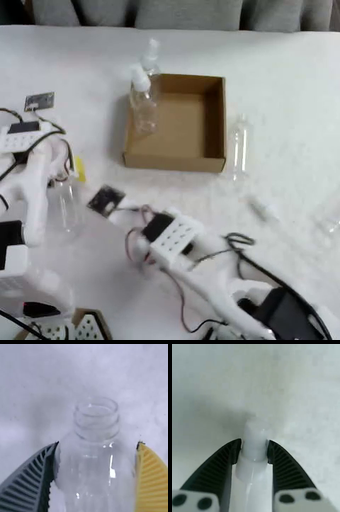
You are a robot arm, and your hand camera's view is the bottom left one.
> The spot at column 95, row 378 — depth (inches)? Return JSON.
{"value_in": 4.8}
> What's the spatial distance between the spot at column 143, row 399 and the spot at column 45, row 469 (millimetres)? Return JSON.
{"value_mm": 69}
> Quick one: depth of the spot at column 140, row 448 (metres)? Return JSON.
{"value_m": 0.139}
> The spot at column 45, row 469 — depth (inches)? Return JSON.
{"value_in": 5.0}
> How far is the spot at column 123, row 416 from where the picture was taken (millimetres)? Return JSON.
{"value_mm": 132}
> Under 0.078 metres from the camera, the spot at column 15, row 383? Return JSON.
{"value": false}
